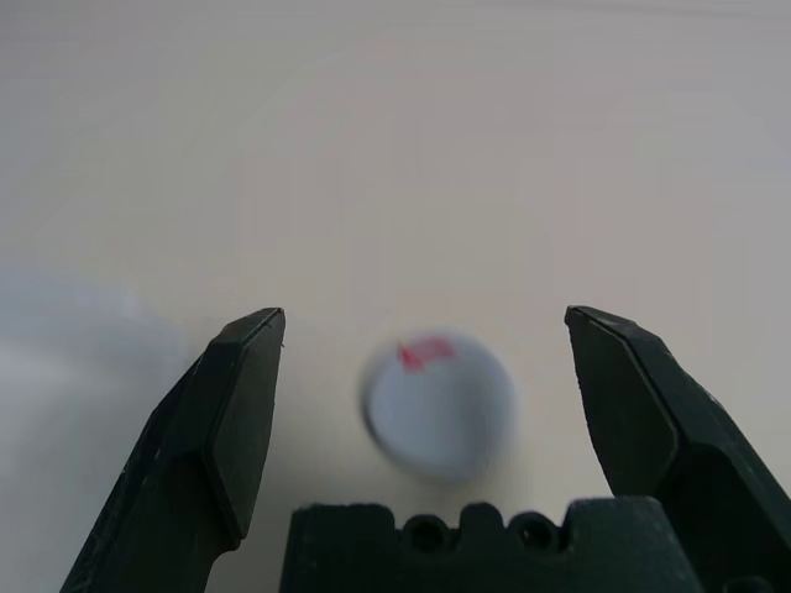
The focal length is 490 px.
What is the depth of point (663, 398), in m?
0.082
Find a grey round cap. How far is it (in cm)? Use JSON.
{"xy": [440, 400], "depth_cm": 16.6}
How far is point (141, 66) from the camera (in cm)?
32.2
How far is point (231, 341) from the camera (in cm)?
10.5
